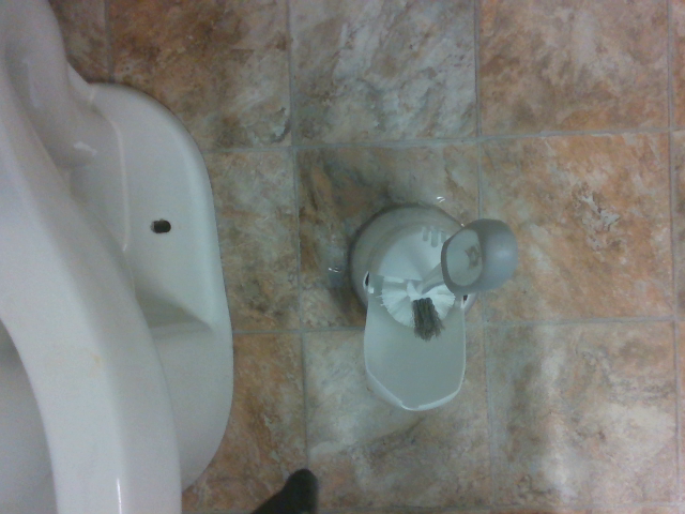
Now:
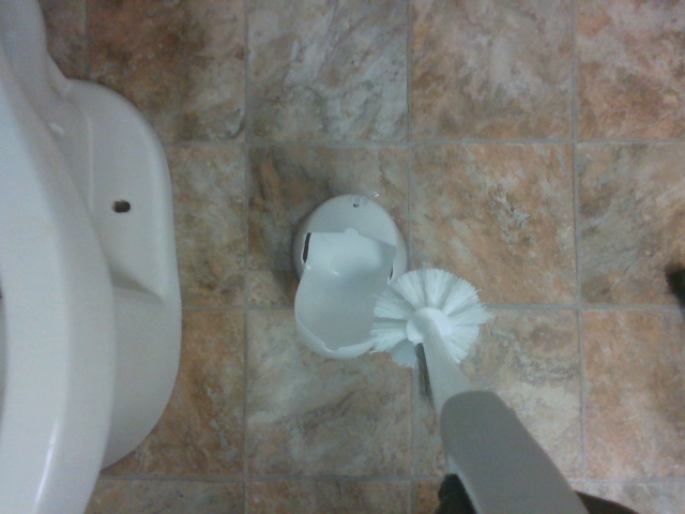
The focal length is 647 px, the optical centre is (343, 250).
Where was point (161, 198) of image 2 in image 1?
[203, 214]
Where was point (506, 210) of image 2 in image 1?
[593, 211]
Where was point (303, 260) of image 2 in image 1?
[365, 284]
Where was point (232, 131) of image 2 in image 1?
[277, 133]
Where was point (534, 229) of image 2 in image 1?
[625, 232]
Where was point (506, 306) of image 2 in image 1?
[593, 321]
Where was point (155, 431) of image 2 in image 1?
[212, 464]
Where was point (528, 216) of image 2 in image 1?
[618, 218]
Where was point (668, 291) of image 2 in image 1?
out of view
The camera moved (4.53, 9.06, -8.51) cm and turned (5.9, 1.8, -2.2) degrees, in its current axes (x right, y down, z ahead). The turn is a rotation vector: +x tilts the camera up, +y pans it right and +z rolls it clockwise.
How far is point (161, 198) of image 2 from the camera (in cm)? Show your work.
Same point in image 1: (203, 214)
Lens distortion: small
Corrected for the turn = (203, 214) rotated by (-5.9, -1.8, 2.2) degrees = (182, 275)
Disparity in y = 275 - 198 = 77 px
Pixels from centre = 275 - 250 = 25 px
Depth = (focal length · move down - pixels from centre · move ahead) / disparity = (647 · 9.06 - 25 · (-8.51)) / 77 = (5861.82 - (-212.75)) / 77 = 6074.57 / 77 = 78.9 cm
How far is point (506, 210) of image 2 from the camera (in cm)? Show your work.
Same point in image 1: (593, 211)
Lens distortion: small
Corrected for the turn = (593, 211) rotated by (-5.9, -1.8, 2.2) degrees = (570, 287)
Disparity in y = 287 - 210 = 77 px
Pixels from centre = 287 - 250 = 37 px
Depth = (focal length · move down - pixels from centre · move ahead) / disparity = (647 · 9.06 - 37 · (-8.51)) / 77 = (5861.82 - (-314.87)) / 77 = 6176.69 / 77 = 80.2 cm
